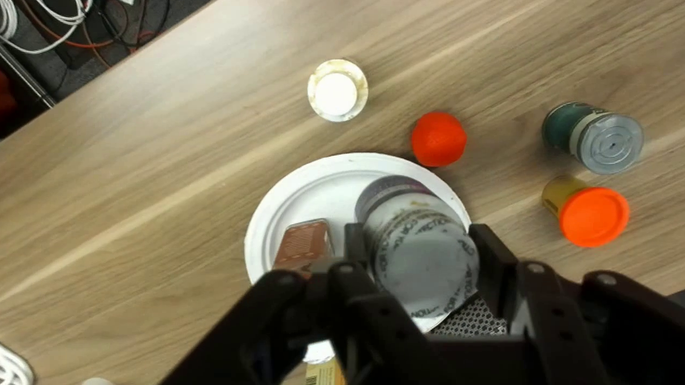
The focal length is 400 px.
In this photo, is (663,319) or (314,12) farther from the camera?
(314,12)

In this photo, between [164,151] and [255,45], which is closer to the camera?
[255,45]

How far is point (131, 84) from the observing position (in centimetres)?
34.7

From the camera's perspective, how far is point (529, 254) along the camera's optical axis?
0.392 meters

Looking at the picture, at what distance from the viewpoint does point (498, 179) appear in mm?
366

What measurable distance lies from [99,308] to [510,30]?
0.492 m

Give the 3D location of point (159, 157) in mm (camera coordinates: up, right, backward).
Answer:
(33, -170, -370)

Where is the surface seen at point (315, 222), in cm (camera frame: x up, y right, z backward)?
(-2.9, -2.6, -37.7)

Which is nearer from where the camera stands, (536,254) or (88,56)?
(536,254)

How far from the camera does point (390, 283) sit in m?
0.147

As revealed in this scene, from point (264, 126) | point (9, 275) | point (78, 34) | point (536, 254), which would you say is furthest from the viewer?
point (78, 34)

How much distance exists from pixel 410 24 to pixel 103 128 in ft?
0.940

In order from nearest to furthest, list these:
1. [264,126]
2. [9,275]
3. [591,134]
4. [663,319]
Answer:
1. [663,319]
2. [591,134]
3. [264,126]
4. [9,275]

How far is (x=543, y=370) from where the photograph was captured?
0.255 feet

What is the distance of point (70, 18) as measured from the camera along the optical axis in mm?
1323

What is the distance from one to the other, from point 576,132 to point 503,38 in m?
0.096

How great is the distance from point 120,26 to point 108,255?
1.223 meters

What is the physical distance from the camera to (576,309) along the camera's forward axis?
0.097m

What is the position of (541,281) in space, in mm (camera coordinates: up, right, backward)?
(-26, 59, -117)

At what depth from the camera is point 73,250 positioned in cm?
41.1

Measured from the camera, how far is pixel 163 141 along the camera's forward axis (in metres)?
0.365

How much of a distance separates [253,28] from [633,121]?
0.969 ft

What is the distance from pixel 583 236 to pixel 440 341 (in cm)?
28.4
